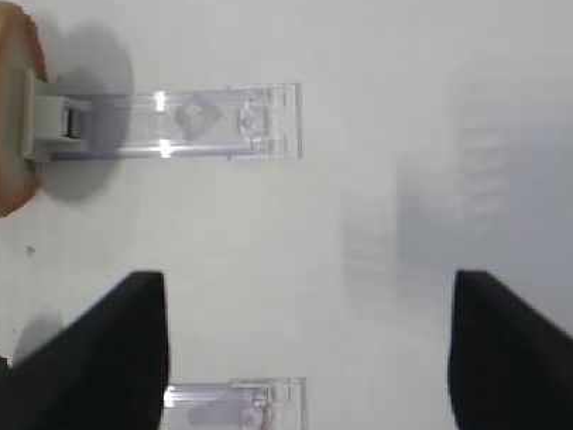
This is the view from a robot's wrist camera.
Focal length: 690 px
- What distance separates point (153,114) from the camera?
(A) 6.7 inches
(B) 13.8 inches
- B
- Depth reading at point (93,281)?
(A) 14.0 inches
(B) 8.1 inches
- A
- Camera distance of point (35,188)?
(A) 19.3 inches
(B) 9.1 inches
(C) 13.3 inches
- C
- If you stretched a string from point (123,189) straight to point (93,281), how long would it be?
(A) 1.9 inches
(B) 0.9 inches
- A
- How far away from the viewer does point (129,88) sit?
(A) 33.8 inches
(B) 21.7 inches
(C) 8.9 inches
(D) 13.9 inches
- D
